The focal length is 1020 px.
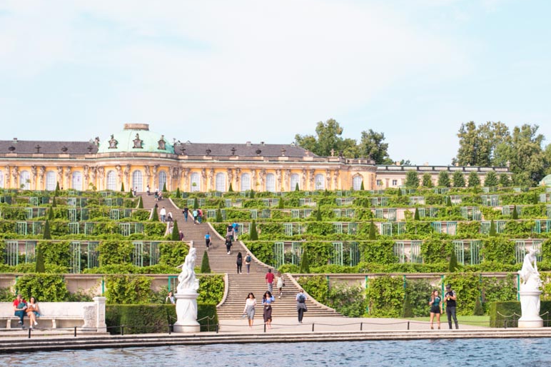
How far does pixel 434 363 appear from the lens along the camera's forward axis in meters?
24.9

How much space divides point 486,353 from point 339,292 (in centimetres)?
1917

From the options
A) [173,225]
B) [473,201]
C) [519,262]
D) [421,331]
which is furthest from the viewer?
[473,201]

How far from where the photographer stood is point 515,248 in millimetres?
51612

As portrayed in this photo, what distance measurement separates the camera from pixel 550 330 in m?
33.4

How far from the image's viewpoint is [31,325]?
34623 mm

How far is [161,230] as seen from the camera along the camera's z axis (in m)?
59.9

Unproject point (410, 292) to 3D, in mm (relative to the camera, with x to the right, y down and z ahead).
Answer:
(5996, 4831, 45207)

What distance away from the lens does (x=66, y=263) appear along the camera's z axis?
50708 millimetres

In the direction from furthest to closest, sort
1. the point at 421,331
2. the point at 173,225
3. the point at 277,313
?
the point at 173,225 > the point at 277,313 > the point at 421,331

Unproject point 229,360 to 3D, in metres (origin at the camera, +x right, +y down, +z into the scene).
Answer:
(-1.17, 4.54, 26.40)

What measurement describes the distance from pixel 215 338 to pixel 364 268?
17.6m

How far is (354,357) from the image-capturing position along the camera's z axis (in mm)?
26812

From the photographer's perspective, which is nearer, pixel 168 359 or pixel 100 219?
pixel 168 359

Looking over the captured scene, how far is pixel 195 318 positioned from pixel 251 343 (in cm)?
327

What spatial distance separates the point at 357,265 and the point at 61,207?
2794 centimetres

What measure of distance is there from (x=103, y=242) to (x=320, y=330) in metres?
19.6

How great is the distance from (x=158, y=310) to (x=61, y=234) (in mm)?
24958

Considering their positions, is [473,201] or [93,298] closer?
[93,298]

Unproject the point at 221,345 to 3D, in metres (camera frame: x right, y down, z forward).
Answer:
(-1.63, 4.94, 31.34)

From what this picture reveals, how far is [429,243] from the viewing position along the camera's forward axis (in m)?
52.3

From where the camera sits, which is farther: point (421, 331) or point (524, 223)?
point (524, 223)

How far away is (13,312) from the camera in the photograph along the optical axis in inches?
1438
